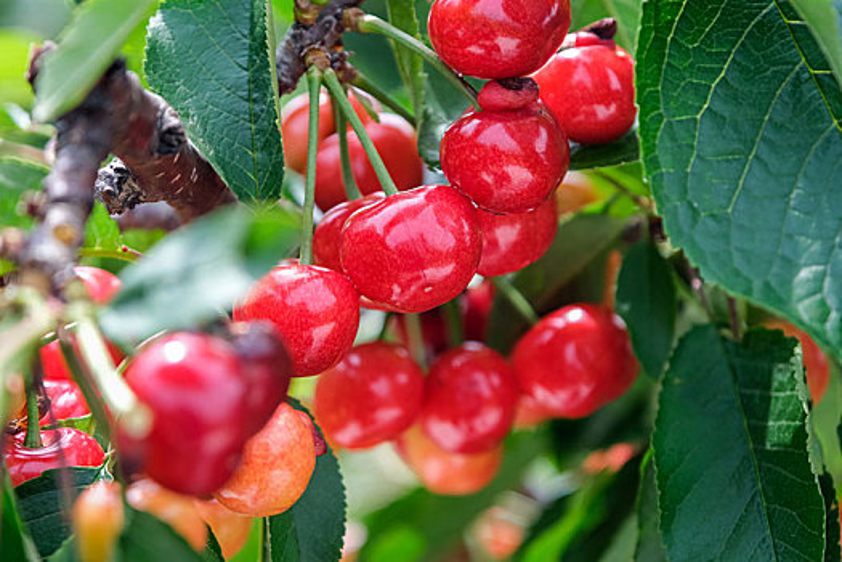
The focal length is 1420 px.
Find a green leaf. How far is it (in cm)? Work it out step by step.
Pixel: (198, 272)
Edge pixels: (103, 328), (297, 215)
Size in pixels = sqrt((297 - 103)^2 + (328 - 215)^2) = 225 px
True size ≈ 2.8 cm
Depth = focal length * true size / size in pixels = 1420 * 2.8 / 225 = 17.7 cm
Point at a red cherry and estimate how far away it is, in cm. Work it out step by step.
Pixel: (188, 413)
Edge pixels: (185, 493), (190, 333)
Size in pixels = sqrt((190 - 185)^2 + (493 - 333)^2) = 160 px
True size ≈ 2.0 cm
Depth = focal length * true size / size in pixels = 1420 * 2.0 / 160 = 17.8 cm
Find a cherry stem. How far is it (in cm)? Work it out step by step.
Pixel: (310, 162)
Edge pixels: (305, 264), (315, 65)
Size in pixels = sqrt((315 - 305)^2 + (264 - 65)^2) = 199 px
True size ≈ 4.2 cm
Depth = focal length * true size / size in pixels = 1420 * 4.2 / 199 = 30.0 cm
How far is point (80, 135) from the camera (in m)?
0.213
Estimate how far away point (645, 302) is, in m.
0.352
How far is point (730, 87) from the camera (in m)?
0.267
